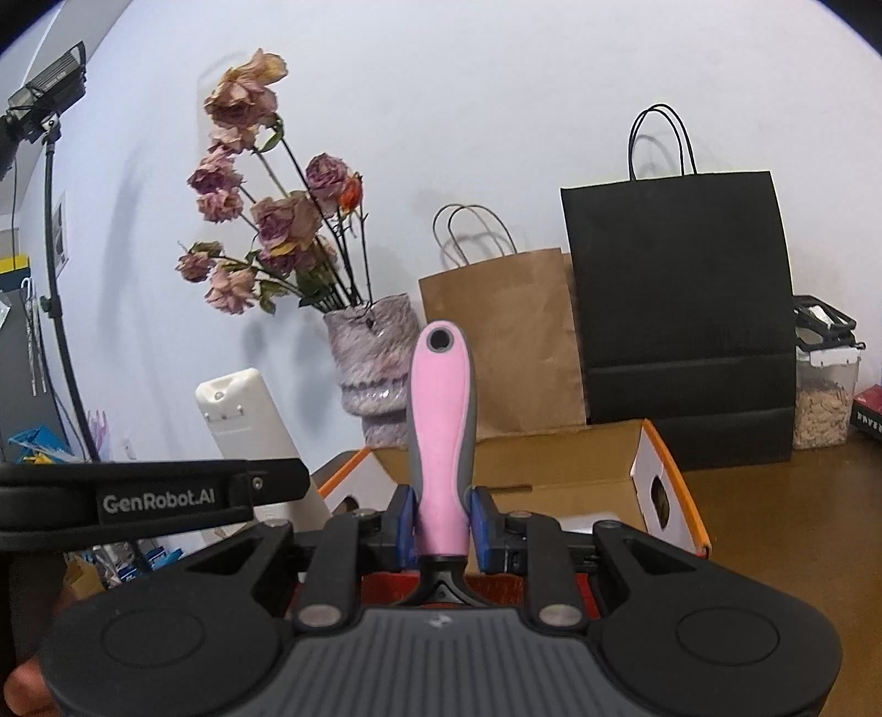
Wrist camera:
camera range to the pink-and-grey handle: 17.0 cm
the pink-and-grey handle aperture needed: 2.5 cm
